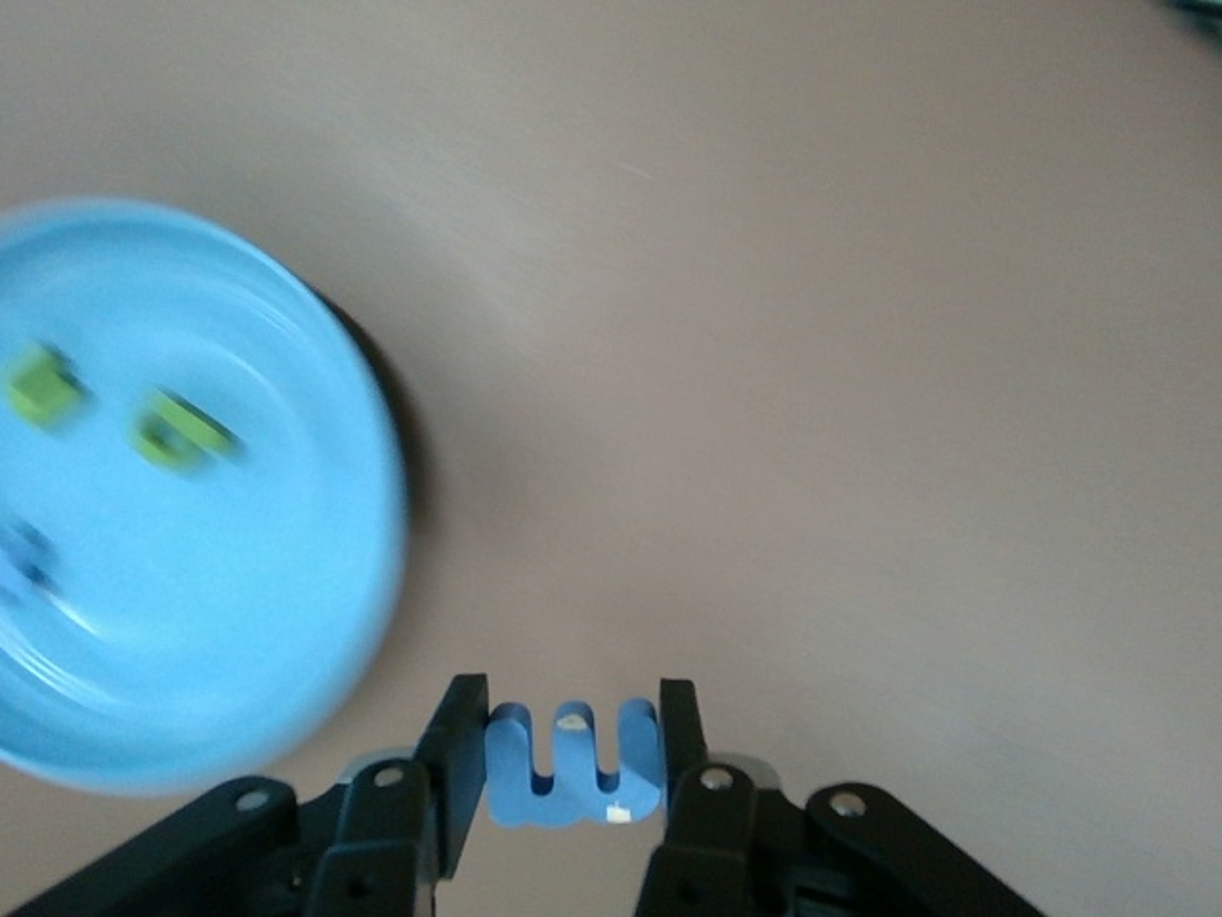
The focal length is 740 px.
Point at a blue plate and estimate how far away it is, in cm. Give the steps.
Pixel: (205, 482)
Opposite edges: (203, 220), (203, 782)
Apparent size = 782 - 220 = 562 px
True size ≈ 19.2 cm
Distance from the camera = focal length * true size / apparent size = 740 * 19.2 / 562 = 25.3 cm
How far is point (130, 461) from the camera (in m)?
0.271
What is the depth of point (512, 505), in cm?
26.7
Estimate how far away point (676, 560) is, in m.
0.265
